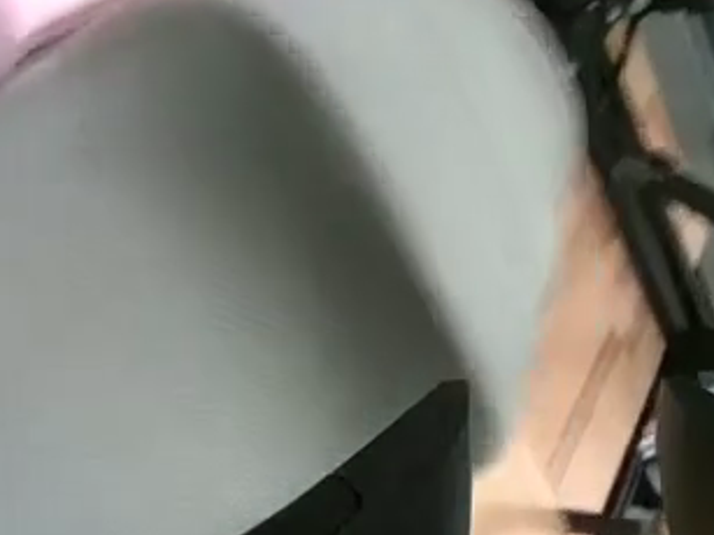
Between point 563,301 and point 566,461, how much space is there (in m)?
0.122

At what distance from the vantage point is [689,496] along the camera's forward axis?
0.081 m

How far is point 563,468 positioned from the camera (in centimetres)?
54.9

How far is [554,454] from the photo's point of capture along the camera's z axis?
54.2cm

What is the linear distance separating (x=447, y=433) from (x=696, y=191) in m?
0.589

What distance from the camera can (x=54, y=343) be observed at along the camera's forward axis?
143 millimetres

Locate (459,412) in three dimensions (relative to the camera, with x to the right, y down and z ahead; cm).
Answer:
(1.2, 1.7, 8.8)

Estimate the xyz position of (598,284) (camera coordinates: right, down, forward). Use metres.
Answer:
(0.205, 0.015, 0.616)

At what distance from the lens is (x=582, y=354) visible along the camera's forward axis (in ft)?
1.920

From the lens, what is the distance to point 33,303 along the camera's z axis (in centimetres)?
14.2

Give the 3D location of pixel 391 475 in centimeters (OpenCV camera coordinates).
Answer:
(0.4, 2.0, 7.2)

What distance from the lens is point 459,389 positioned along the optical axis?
9.5 centimetres

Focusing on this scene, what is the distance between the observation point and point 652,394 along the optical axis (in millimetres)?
683

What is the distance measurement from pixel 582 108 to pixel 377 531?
0.573 meters

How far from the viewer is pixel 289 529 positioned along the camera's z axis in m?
0.064
